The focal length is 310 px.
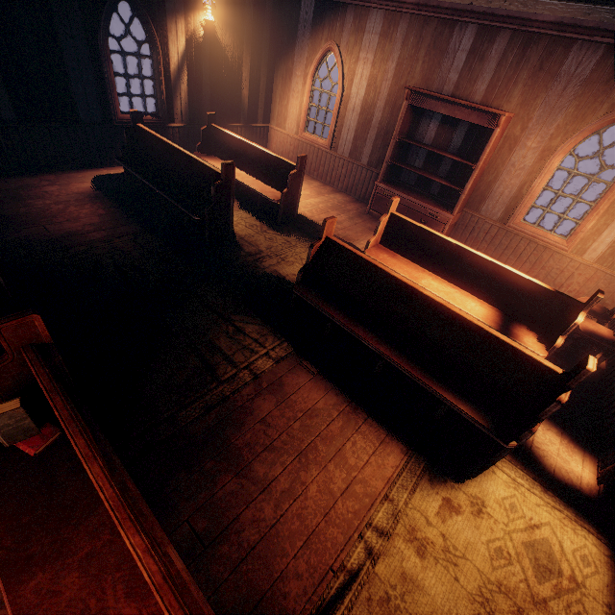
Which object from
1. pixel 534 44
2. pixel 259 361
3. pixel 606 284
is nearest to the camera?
pixel 259 361

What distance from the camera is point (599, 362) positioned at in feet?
14.7

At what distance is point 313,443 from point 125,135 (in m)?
6.70

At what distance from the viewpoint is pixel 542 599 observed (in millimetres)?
2357

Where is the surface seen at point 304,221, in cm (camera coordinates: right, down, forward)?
(-7, -187, 669)

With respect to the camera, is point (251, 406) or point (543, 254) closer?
point (251, 406)

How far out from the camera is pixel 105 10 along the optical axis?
5.53 metres

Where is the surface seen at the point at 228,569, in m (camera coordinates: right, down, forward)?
(-0.56, 1.85, 2.18)

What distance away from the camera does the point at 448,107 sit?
5887mm

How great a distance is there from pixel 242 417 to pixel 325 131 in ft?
50.5

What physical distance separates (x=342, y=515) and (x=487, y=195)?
6.58 m

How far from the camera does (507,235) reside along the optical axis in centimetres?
641

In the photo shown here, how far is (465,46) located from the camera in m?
5.74

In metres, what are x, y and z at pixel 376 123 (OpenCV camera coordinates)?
(1.64, -4.40, 7.36)

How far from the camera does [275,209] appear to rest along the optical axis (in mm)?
6875

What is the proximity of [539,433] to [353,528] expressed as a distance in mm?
2590

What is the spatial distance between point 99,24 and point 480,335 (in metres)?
8.16

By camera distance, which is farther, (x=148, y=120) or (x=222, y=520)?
(x=148, y=120)

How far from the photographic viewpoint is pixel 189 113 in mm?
7629

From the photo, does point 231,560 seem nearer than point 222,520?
Yes

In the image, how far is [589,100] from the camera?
498 centimetres

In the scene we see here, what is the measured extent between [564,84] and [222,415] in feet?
23.9

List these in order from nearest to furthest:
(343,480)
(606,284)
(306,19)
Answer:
(343,480) → (606,284) → (306,19)
